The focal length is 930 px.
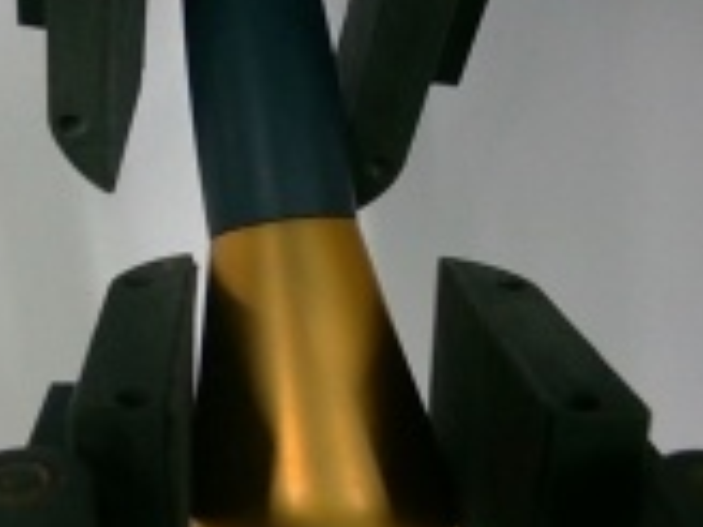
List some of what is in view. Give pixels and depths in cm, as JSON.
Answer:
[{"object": "gold collar", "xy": [306, 464], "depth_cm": 7.8}, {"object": "brush", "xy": [276, 289], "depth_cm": 8.1}]

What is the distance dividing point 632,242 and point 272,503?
0.454 feet

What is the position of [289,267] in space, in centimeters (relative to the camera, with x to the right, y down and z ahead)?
(-0.6, 0.0, 8.1)

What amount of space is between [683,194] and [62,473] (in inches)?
6.33

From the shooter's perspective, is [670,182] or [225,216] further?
[670,182]

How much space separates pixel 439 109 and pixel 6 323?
0.10 m

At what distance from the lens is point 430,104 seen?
18.8 cm

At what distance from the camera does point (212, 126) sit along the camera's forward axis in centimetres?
8.6

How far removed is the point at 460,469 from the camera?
87 mm

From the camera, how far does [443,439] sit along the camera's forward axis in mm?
91

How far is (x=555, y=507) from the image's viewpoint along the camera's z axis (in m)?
0.07

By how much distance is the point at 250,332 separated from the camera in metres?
0.08

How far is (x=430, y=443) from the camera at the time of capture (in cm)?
8.5

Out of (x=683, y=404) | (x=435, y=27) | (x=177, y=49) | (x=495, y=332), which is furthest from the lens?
(x=683, y=404)

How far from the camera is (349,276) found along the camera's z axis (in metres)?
0.08

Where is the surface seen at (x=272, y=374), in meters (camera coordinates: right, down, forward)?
(-0.007, 0.010, 0.080)

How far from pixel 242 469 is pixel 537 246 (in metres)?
0.13

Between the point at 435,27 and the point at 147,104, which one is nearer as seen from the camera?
the point at 435,27
